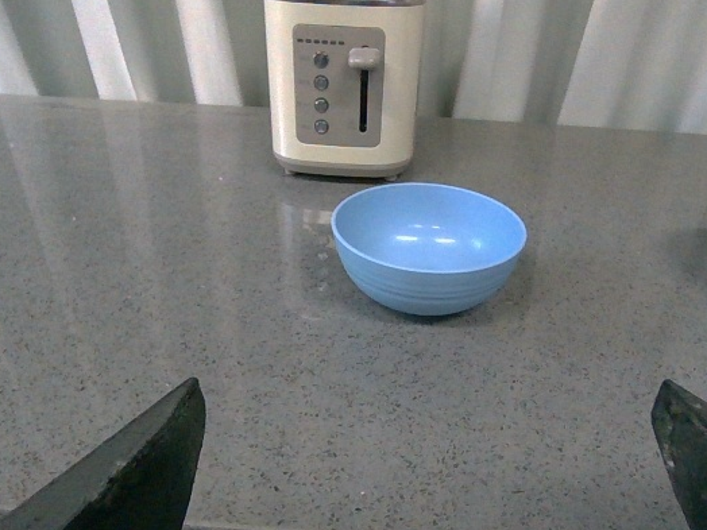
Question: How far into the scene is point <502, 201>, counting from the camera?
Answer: Looking through the camera, point <502, 201> is about 0.551 m away.

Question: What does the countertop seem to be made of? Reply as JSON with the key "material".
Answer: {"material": "speckled stone"}

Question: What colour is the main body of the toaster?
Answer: Cream

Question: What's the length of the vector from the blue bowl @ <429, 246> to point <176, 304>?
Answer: The vector from the blue bowl @ <429, 246> to point <176, 304> has a length of 0.199 m.

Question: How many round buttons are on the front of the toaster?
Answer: Four

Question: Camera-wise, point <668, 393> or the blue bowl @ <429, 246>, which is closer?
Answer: When point <668, 393> and the blue bowl @ <429, 246> are compared by distance to the camera, the closer is point <668, 393>.

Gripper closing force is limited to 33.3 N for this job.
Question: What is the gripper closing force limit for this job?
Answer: 33.3 N

